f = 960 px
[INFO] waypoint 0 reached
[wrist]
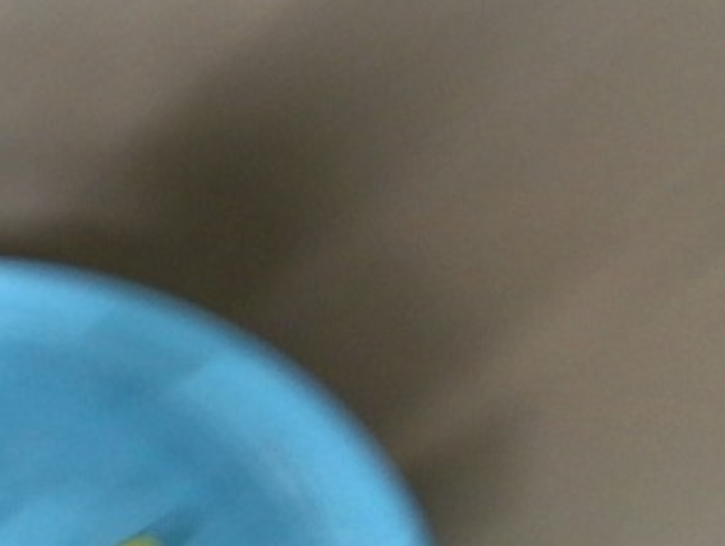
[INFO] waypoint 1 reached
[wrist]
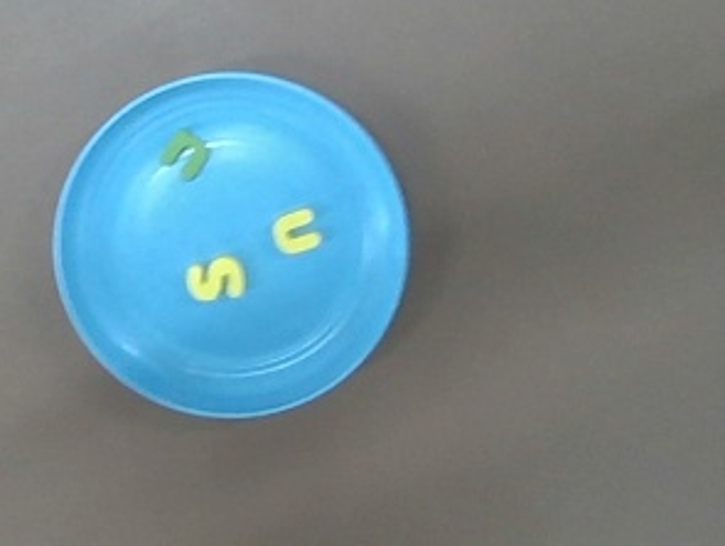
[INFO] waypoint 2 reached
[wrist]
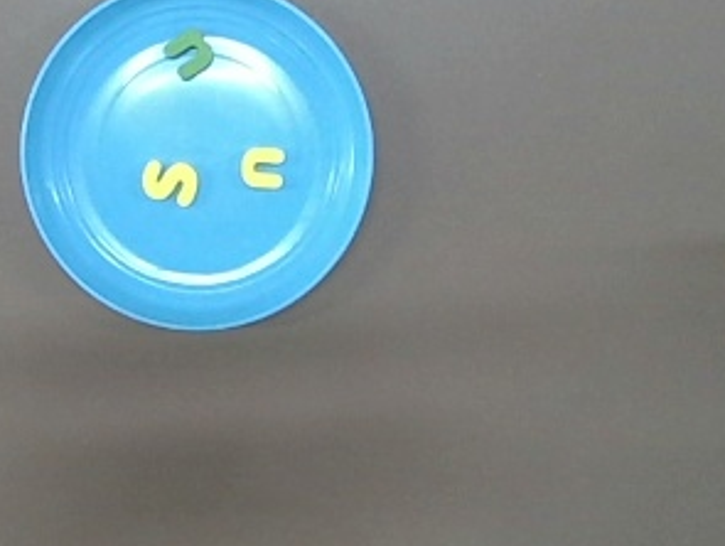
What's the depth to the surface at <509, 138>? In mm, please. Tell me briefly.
Close to 568 millimeters.
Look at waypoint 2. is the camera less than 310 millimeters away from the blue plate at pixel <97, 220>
No.
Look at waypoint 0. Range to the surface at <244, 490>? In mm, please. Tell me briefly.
About 189 millimeters from the camera.
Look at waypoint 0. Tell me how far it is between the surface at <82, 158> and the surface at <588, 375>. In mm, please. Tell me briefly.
Close to 120 millimeters.
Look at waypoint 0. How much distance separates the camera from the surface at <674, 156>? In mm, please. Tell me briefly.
Estimated at 211 millimeters.
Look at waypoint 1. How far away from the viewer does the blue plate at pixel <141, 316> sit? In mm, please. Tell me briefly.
The depth is 546 millimeters.
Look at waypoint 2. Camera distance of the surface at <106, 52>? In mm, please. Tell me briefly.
Roughly 523 millimeters.
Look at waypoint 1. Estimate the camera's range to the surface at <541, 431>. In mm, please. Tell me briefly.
I'd estimate 602 millimeters.
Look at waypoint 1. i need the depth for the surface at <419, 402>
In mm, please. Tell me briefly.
588 millimeters, roughly.
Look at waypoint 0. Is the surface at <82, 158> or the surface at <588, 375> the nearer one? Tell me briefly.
That would be the surface at <82, 158>.
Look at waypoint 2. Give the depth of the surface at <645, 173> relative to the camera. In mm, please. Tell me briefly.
582 millimeters or so.
